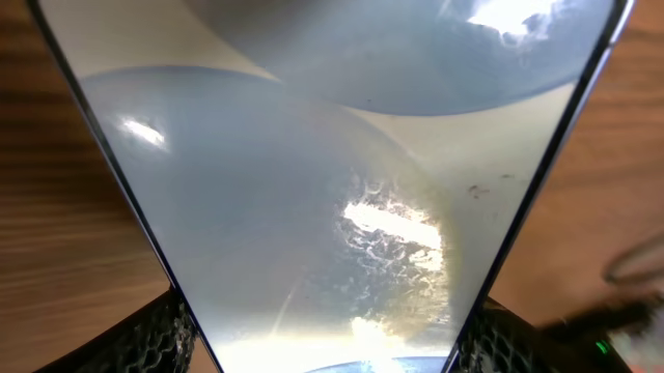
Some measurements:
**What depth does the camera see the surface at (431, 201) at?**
It's 7.0 centimetres away.

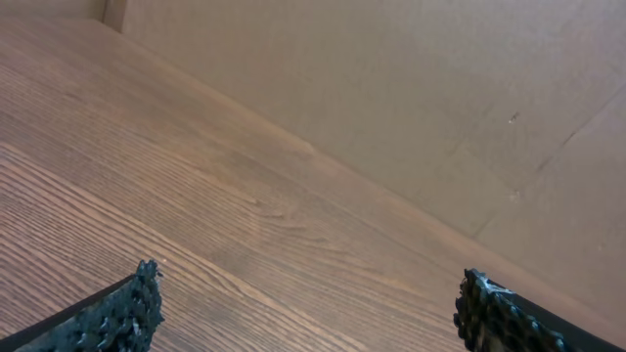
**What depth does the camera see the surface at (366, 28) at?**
It's 53.3 centimetres away.

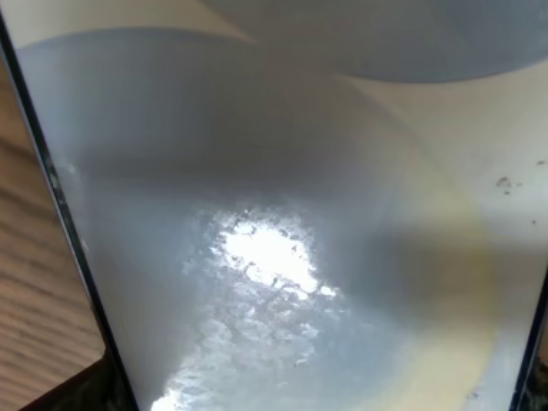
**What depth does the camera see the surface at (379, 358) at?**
It's 7.5 centimetres away.

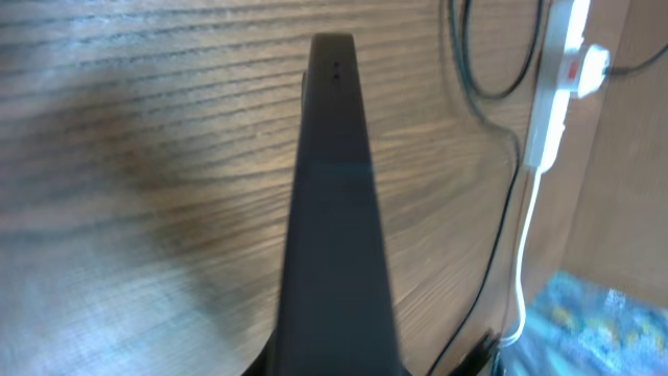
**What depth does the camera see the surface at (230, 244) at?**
It's 18.4 centimetres away.

